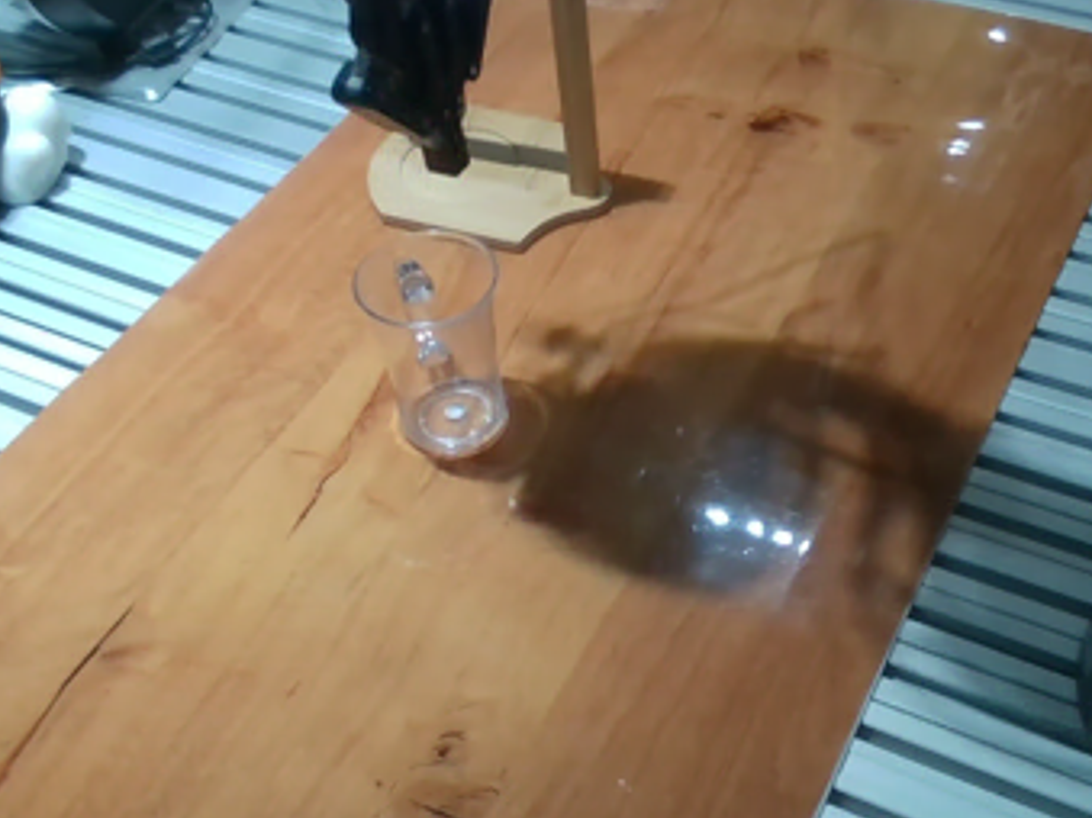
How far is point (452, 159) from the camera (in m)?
0.827
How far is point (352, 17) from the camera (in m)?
0.740
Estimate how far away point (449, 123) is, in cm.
81.4
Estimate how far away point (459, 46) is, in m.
0.791
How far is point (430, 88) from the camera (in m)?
0.780
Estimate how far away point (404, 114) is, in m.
0.770
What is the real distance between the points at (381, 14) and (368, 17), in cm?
0.7
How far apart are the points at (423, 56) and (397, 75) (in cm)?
2.9
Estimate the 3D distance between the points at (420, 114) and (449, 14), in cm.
5.3
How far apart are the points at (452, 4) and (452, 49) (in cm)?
2.5
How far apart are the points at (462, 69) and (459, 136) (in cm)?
3.9
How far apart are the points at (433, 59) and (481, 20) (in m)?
0.055
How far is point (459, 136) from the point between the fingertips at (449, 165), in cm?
2.2
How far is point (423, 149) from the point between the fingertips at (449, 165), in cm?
2.7
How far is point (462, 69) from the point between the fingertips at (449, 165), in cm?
5.9
